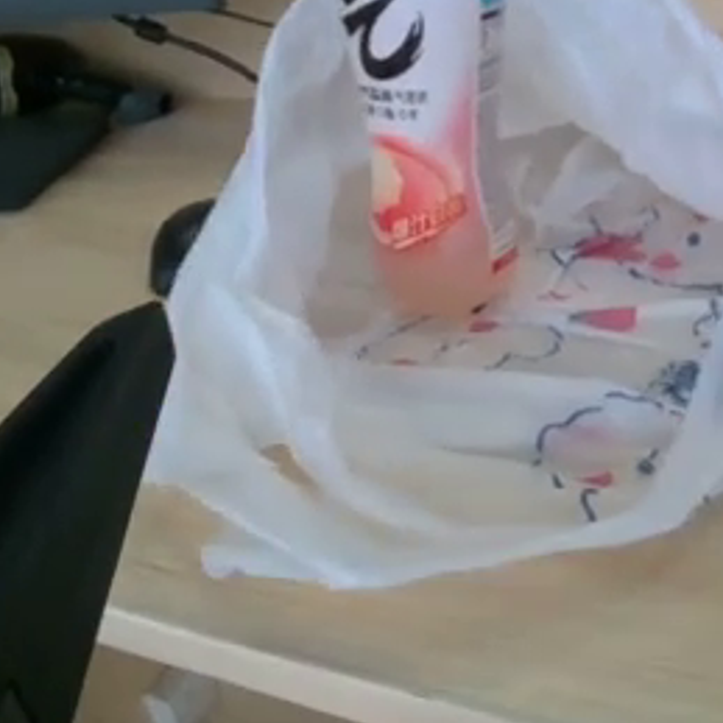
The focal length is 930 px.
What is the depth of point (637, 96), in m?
0.474
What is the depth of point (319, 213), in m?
0.469
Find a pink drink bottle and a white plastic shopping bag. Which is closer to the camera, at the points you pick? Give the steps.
Pink drink bottle: at (411, 90), depth ~ 38.3 cm
White plastic shopping bag: at (696, 394), depth ~ 34.1 cm
Depths: 34.1 < 38.3
Closer: white plastic shopping bag
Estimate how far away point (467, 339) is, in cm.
42.6
